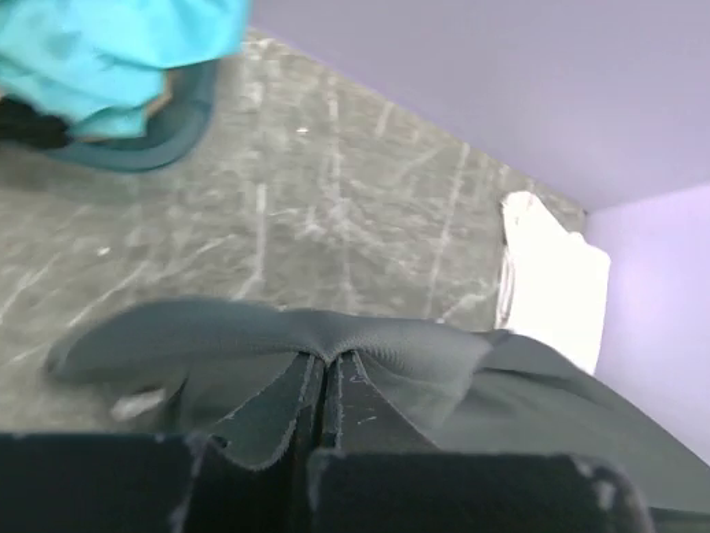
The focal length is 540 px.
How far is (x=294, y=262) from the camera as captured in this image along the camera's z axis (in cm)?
55.9

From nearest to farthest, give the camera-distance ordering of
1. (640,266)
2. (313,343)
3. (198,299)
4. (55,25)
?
1. (313,343)
2. (55,25)
3. (198,299)
4. (640,266)

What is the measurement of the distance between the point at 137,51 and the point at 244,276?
21.4cm

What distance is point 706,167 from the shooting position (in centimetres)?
79.1

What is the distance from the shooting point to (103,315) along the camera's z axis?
0.43 metres

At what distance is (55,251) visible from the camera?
0.42 metres

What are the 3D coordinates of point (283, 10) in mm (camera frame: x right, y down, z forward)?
(-74, -262, 554)

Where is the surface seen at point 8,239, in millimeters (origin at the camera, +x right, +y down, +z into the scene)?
(-261, -21, 401)

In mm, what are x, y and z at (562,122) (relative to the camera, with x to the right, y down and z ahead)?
(274, -189, 710)

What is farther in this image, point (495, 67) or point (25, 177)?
point (495, 67)

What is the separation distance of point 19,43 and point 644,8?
0.53 meters

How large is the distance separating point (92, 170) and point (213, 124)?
0.13 meters

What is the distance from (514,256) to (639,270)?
0.27 metres

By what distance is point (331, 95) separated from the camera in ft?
2.06

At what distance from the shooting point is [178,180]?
0.49 m

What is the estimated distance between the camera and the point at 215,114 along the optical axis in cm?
52.8

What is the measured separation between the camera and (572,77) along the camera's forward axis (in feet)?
2.03

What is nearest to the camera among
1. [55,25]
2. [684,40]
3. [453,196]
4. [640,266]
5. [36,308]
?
[55,25]

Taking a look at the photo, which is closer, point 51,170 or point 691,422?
point 51,170

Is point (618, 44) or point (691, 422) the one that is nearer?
point (618, 44)

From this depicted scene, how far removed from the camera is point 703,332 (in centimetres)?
79.9

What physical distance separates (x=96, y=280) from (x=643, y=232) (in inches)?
33.44

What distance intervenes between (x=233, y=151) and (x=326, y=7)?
6.82 inches
